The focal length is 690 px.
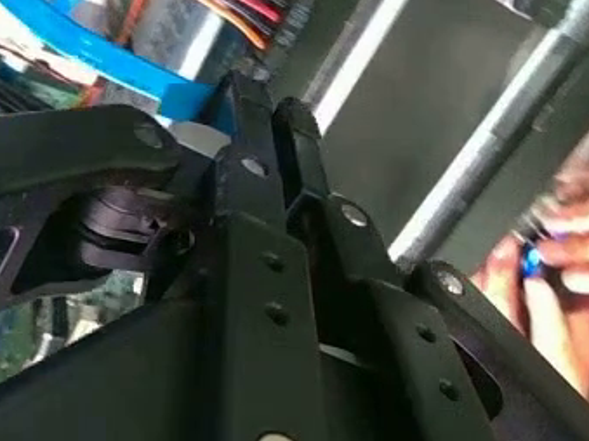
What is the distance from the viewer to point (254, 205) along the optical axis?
0.106m

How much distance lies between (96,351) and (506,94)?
0.489 ft

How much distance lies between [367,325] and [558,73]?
0.390 feet

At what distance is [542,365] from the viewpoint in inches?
4.43

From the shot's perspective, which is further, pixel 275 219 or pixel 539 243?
pixel 539 243

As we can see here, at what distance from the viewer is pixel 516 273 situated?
0.457 metres

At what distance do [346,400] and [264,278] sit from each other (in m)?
0.018

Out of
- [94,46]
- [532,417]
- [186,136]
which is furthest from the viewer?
[94,46]

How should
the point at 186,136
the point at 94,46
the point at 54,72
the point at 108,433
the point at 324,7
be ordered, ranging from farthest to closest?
the point at 54,72 > the point at 324,7 > the point at 94,46 > the point at 186,136 > the point at 108,433

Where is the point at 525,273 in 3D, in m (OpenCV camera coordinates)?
(0.142, 0.032, 0.452)

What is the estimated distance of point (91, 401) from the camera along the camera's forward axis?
0.068 metres

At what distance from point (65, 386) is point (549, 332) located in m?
0.428

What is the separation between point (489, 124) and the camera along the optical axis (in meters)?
0.194

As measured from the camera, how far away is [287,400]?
0.071 metres

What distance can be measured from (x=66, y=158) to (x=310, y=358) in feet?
0.141

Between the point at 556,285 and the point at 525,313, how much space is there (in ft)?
0.085

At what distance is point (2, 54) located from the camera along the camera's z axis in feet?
0.808

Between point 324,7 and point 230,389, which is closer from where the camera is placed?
point 230,389

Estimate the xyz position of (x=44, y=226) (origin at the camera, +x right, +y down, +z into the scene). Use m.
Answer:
(-0.039, 0.001, 0.104)

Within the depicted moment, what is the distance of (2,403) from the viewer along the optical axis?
0.063 meters

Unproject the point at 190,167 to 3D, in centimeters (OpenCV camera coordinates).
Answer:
(-1.8, -0.9, 11.6)

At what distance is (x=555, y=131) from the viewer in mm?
192

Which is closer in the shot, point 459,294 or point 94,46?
point 459,294
